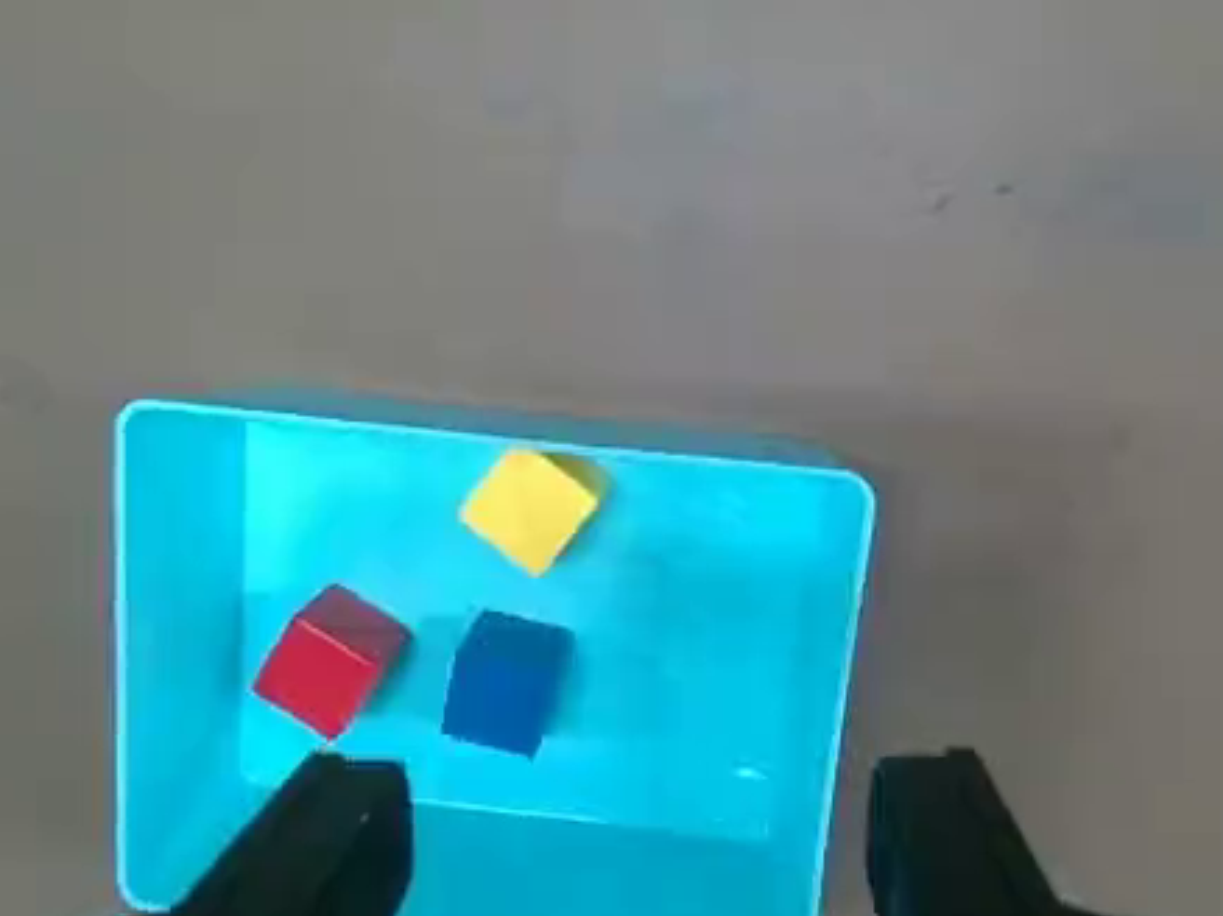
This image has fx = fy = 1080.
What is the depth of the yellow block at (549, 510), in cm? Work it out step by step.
True size ≈ 5.0 cm
Opposite edges: (494, 466), (579, 534)
Apparent size = √((579 − 494)² + (534 − 466)²) = 109 px
Distance from the camera = focal length × true size / apparent size = 1080 × 5.0 / 109 = 49.5 cm
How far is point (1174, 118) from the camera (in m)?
0.507
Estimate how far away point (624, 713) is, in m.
0.570
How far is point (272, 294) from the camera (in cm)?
53.5
